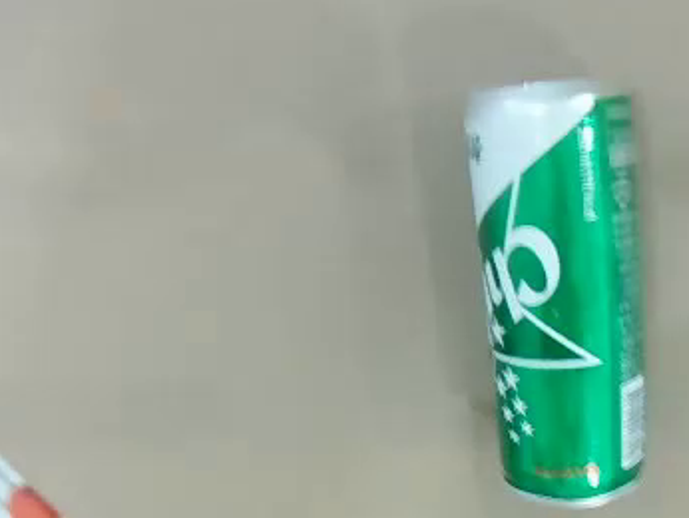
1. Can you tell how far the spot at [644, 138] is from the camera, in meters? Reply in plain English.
The z-distance from the camera to the spot at [644, 138] is 0.239m.
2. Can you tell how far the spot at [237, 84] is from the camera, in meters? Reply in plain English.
The z-distance from the camera to the spot at [237, 84] is 0.285m.
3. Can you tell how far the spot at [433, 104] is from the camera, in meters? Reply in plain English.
The z-distance from the camera to the spot at [433, 104] is 0.262m.
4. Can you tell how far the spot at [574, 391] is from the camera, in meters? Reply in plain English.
The z-distance from the camera to the spot at [574, 391] is 0.214m.
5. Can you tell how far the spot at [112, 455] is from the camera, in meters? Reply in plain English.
The z-distance from the camera to the spot at [112, 455] is 0.345m.
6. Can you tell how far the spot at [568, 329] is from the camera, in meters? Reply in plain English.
The z-distance from the camera to the spot at [568, 329] is 0.211m.
